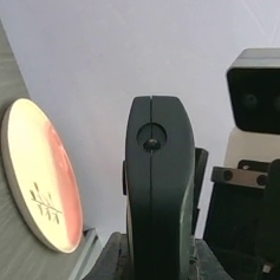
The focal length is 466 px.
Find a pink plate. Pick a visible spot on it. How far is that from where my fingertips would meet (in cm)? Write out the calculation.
Where the fingertips would meet: pixel (160, 246), depth ≈ 14.9 cm
Pink plate: pixel (43, 193), depth ≈ 58.9 cm
Ahead = object depth - fingertip depth = 58.9 - 14.9 = 44.0 cm
Right of the fingertips ≈ -15.9 cm
Down from the fingertips ≈ -1.3 cm
Straight-line distance = sqrt(ahead^2 + right^2 + down^2) = sqrt(44.0^2 + (-15.9)^2 + (-1.3)^2) = 46.8 cm
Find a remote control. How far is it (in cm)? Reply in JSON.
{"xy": [156, 198], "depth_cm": 8.9}
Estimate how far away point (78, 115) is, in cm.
71.7
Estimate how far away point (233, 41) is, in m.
0.687
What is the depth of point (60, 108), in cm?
71.3
